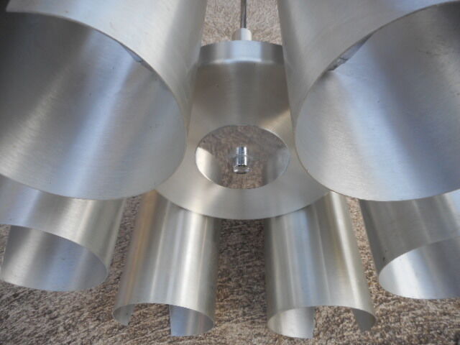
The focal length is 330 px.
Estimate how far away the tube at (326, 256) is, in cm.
38.1
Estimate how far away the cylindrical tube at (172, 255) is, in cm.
39.1
